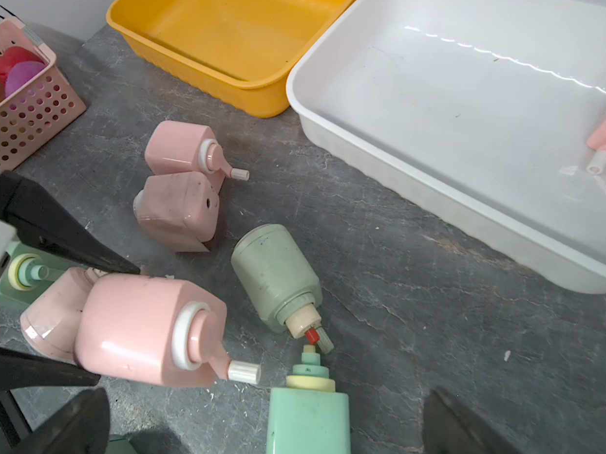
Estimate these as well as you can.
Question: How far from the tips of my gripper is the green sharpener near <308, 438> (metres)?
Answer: 0.136

